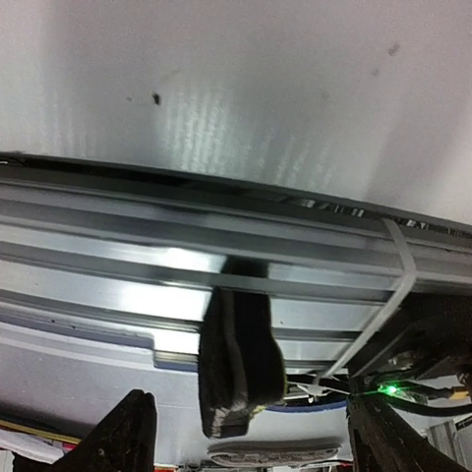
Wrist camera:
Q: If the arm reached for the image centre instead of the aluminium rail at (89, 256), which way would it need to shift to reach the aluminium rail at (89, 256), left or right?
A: Left.
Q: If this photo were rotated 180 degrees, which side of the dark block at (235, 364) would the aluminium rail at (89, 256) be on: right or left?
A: Right.
